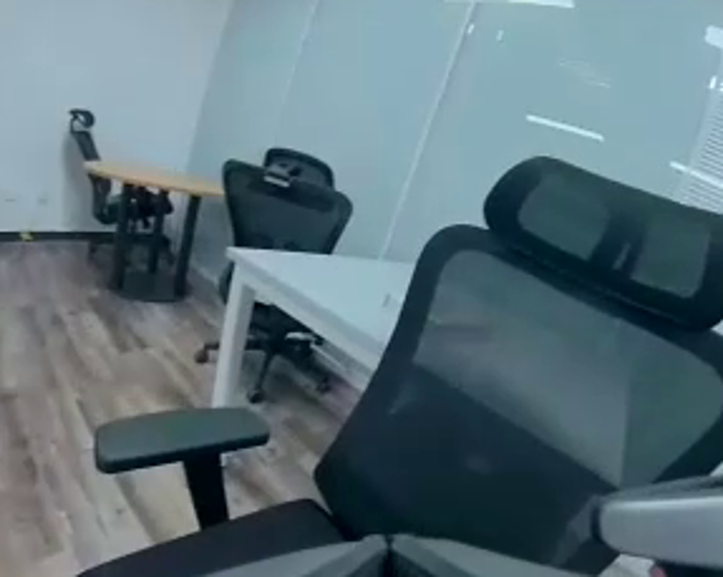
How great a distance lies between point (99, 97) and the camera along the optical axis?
2.57 m

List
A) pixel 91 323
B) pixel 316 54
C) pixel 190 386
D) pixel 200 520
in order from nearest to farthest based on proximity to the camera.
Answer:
pixel 200 520
pixel 190 386
pixel 91 323
pixel 316 54

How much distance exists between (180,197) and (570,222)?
3249 mm

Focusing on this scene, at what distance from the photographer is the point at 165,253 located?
10.262 ft

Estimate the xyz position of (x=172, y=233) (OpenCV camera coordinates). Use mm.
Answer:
(-1661, -522, 3208)

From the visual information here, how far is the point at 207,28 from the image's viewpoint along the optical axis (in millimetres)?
2868

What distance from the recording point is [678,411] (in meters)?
0.36

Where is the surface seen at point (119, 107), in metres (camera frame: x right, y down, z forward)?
(-1.916, -1.503, 2.698)

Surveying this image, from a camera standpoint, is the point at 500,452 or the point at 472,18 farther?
the point at 472,18

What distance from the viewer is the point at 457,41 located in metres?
1.68

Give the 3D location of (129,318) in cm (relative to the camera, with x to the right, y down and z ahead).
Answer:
(-132.6, 14.0, 199.3)

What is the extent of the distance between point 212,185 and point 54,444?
173.1 centimetres

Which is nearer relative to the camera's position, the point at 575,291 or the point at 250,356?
the point at 575,291

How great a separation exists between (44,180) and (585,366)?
3.62 m

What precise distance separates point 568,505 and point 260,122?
2.78 meters

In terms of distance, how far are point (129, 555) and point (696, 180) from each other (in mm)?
1860

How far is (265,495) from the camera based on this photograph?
114.4 cm

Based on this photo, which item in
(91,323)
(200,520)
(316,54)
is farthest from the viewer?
(316,54)

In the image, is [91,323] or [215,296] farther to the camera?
[215,296]

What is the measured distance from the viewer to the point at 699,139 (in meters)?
1.08

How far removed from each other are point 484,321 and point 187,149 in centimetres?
340.8

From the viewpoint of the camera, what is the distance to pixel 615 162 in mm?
1275

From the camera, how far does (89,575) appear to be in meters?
0.36
